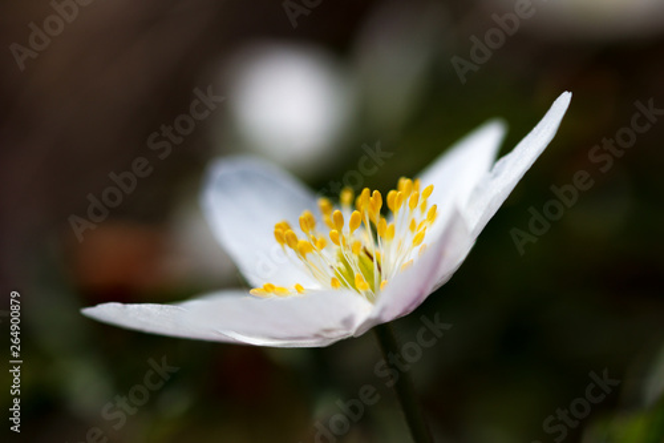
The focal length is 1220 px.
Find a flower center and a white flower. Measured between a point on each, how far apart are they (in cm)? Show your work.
Flower center: pixel (357, 240), depth ≈ 9.0 cm
White flower: pixel (337, 244), depth ≈ 8.5 cm
Offset in the image plane ≈ 0.2 cm
Depth offset = 9.0 - 8.5 = 0.5 cm
Distance = √(offset in the image plane² + depth offset²) = √(0.2² + 0.5²) = 0.5 cm
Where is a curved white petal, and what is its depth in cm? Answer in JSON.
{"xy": [246, 317], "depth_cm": 7.2}
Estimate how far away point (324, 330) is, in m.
0.075
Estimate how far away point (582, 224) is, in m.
0.117
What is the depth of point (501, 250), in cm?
11.7
